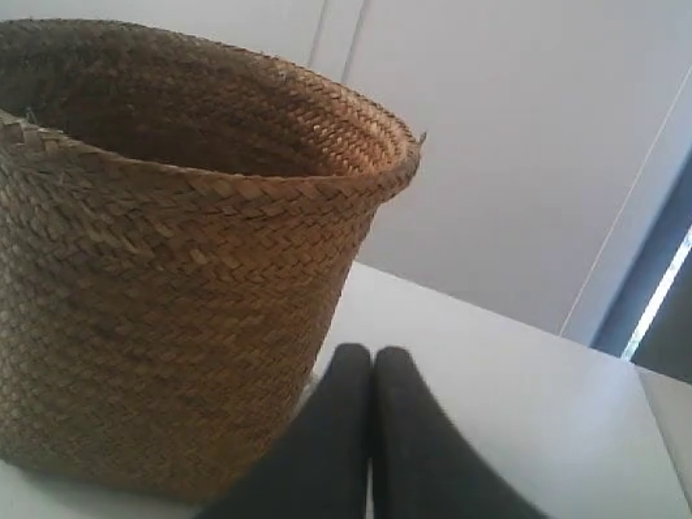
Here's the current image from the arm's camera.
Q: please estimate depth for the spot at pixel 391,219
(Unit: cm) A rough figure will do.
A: 117 centimetres
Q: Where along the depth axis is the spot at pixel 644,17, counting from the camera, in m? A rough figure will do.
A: 0.93 metres
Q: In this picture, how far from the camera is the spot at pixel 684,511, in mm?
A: 550 millimetres
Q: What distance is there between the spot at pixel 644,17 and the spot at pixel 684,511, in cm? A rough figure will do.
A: 70 centimetres
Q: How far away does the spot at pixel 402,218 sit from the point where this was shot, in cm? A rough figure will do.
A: 117 centimetres
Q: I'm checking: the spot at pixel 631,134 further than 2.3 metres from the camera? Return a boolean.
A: false
